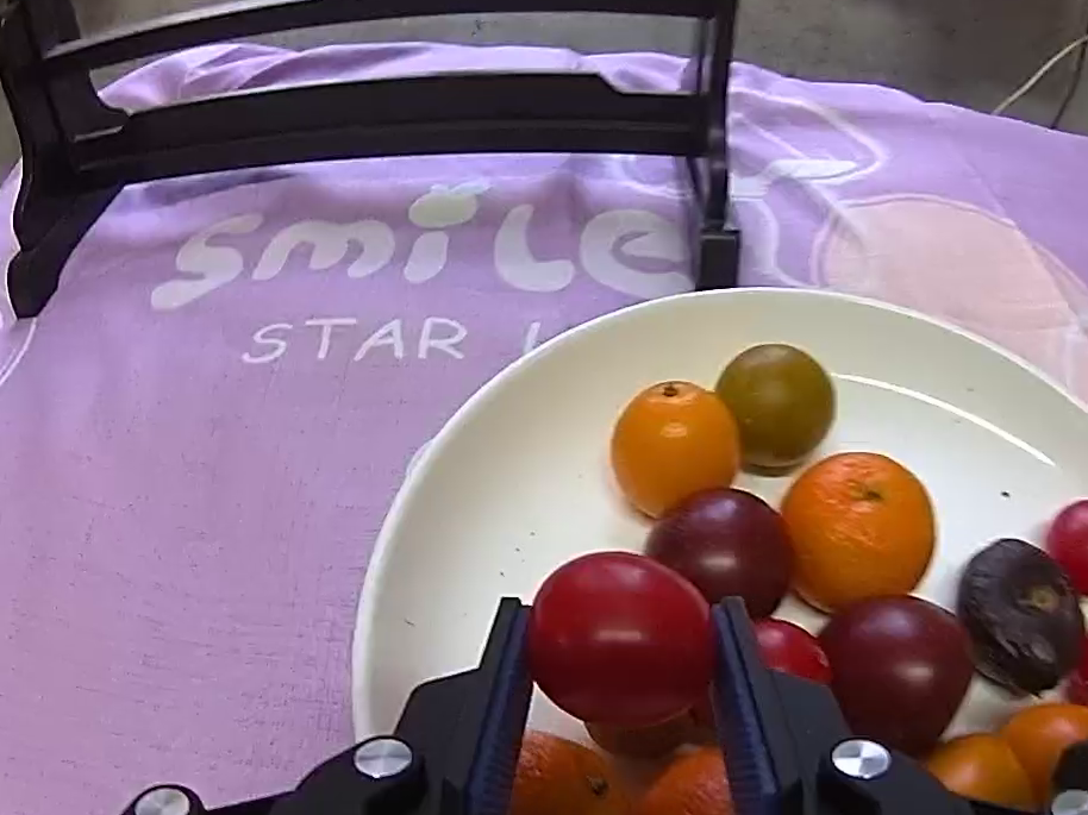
<question>If pixel size alone were used to judge real size, would that method overestimate or underestimate the red cherry tomato at (618,633) relative to the small orange fruit at (677,439)?</question>
<answer>overestimate</answer>
<question>Flicking between left and right images of a stereo camera here, which would appear to jump less: the small orange fruit at (677,439) or the red cherry tomato at (618,633)?</question>
<answer>the small orange fruit</answer>
<question>If paint floods the photo upward from the bottom, does the red cherry tomato at (618,633) stay clear of it longer than the small orange fruit at (677,439)?</question>
<answer>no</answer>
